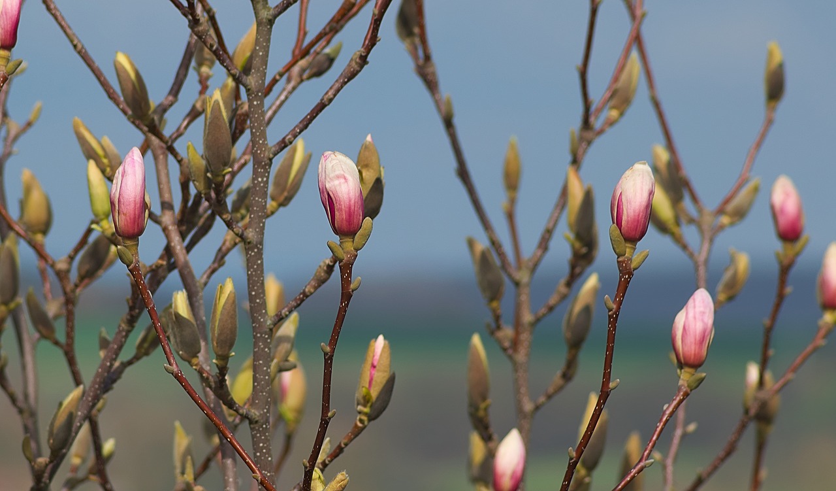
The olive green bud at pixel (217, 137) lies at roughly 0.586 m from the camera.
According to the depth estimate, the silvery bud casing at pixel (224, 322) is 0.584 m from the camera.
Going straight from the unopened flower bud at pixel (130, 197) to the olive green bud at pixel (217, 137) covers 0.064 m.
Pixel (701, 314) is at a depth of 0.554 m.
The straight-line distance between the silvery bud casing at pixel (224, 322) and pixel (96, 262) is 0.210 m.
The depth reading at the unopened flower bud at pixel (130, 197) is 0.536 m.
